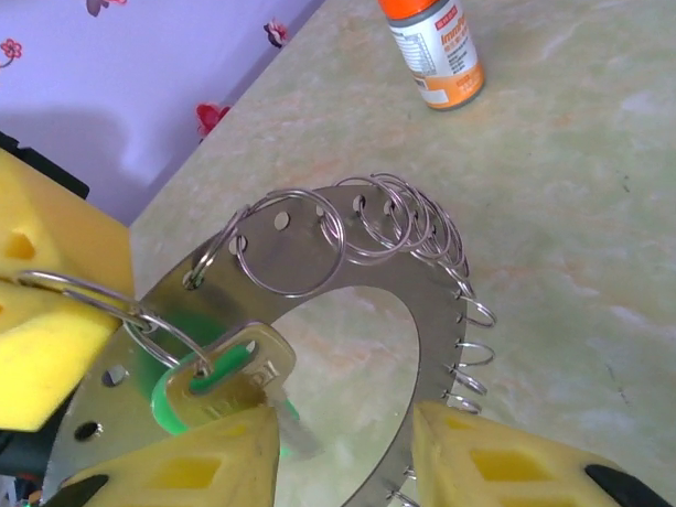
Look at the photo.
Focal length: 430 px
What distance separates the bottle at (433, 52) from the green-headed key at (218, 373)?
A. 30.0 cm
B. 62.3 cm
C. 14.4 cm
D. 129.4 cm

A

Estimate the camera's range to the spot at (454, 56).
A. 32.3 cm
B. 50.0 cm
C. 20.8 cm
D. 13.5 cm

A

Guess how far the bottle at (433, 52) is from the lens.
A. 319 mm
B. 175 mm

A

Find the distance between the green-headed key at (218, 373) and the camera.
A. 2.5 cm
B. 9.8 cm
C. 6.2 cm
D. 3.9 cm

B

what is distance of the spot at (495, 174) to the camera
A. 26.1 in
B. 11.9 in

B

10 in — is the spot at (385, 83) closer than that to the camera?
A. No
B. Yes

A

